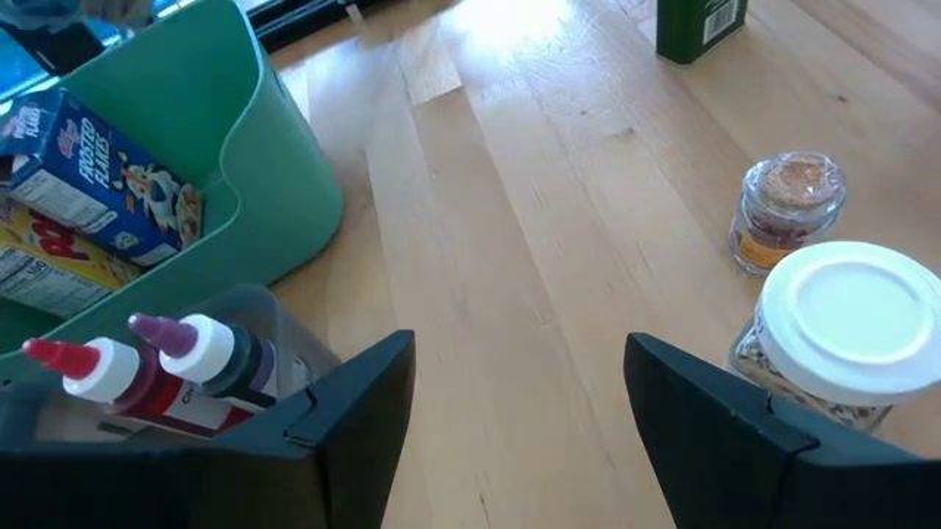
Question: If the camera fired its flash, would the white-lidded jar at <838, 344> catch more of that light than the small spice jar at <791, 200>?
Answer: yes

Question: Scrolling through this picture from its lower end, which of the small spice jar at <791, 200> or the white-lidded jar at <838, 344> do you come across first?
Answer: the white-lidded jar

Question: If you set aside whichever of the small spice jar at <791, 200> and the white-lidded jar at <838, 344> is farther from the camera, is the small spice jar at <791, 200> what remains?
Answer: no

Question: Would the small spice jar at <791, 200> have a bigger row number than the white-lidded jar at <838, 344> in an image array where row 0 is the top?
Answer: no

